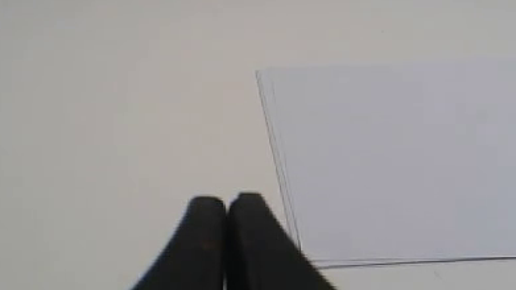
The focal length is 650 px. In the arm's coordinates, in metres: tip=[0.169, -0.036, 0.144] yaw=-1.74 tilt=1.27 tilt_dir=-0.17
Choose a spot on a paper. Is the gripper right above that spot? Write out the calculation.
Paper: at (506, 157)
Going straight down, the gripper lands: below the picture
Offset right in the picture ≈ 0.185 m
Offset up in the picture ≈ 0.241 m
Picture right, in the arm's axes = (cos(yaw), sin(yaw)) = (cos(-1.74), sin(-1.74)) = (-0.168, -0.986)
Picture up, in the arm's axes = (-sin(yaw), cos(yaw)) = (0.986, -0.168)
Move = offset right × picture right + offset up × picture up = 0.185 × (-0.168, -0.986) + 0.241 × (0.986, -0.168) = (0.207, -0.223) m
New position = tip + move = (0.169, -0.036) + (0.207, -0.223) = (0.376, -0.259) m
Length of the move = √(0.207² + (-0.223)²) = 0.304 m
Lined up (within 0.02 m)? 0.304 ≥ 0.02, so no
